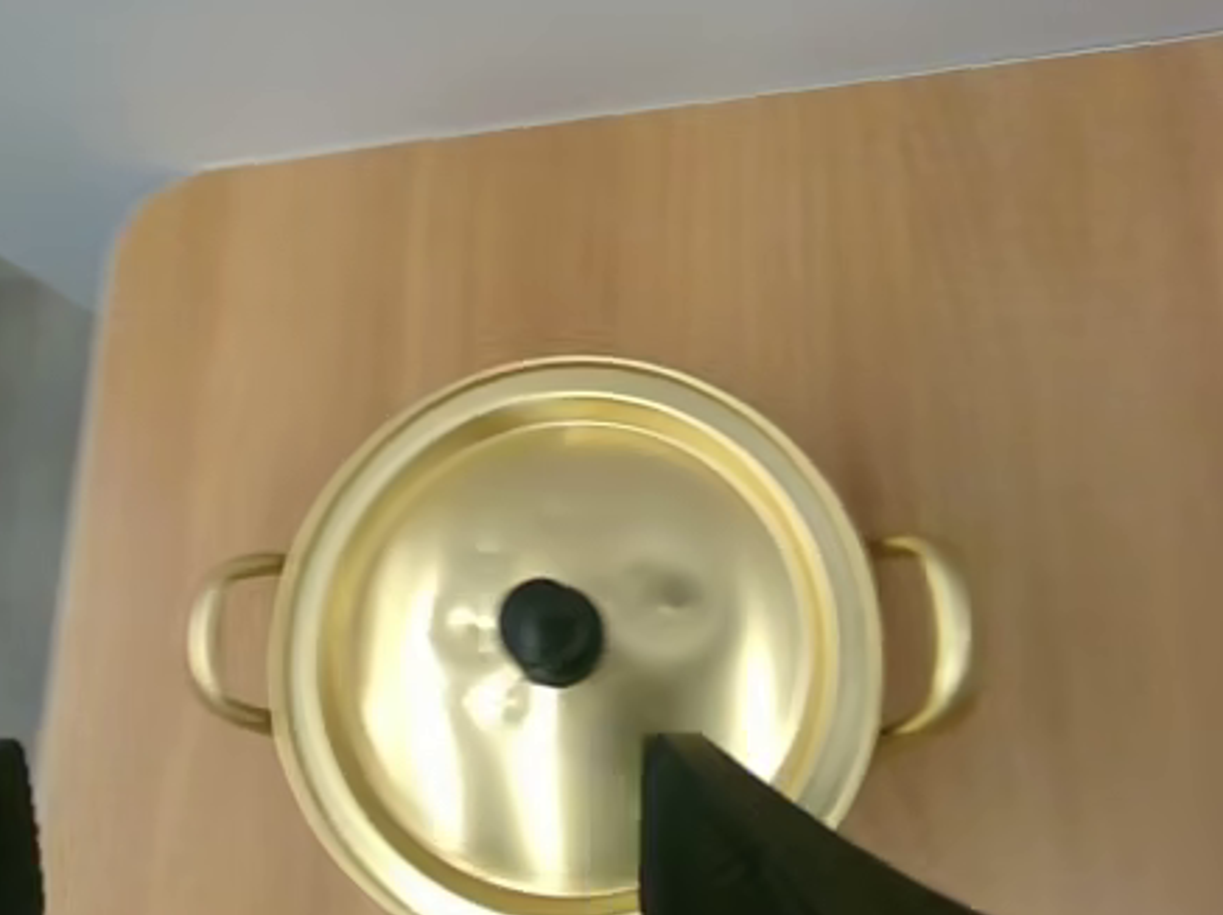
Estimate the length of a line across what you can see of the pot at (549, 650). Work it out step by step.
Physical size ≈ 17.2 cm
Edge pixels: (334, 858), (807, 459)
Size in the image = √((807 − 334)² + (858 − 459)²) = 619 px
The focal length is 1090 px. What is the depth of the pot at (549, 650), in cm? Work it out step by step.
Depth = focal length × physical size ÷ size in the image = 1090 × 17.2 ÷ 619 = 30.3 cm
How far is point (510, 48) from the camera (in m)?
0.387
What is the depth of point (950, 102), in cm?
38.0
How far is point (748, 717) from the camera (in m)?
0.281
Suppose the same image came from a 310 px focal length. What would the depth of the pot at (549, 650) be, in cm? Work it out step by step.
Depth = focal length × physical size ÷ size in the image = 310 × 17.2 ÷ 619 = 8.6 cm
